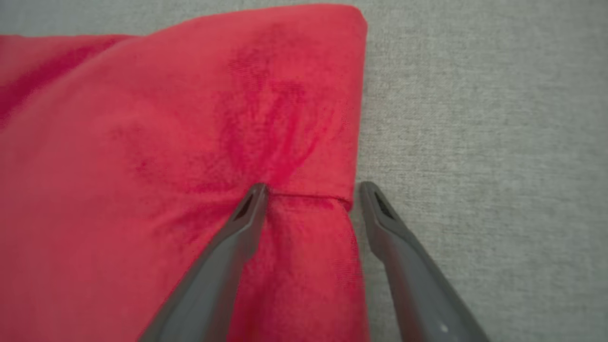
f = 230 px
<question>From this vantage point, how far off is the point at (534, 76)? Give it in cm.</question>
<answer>About 10.1 centimetres</answer>
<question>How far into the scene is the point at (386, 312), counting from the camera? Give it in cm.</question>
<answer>About 8.6 centimetres</answer>
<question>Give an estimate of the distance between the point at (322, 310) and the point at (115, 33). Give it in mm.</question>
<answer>About 194 millimetres</answer>
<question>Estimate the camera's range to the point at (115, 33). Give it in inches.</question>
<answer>About 5.6 inches</answer>
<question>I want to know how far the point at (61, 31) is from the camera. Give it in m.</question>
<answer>About 0.153 metres</answer>
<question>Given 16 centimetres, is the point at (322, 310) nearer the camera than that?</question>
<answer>Yes</answer>
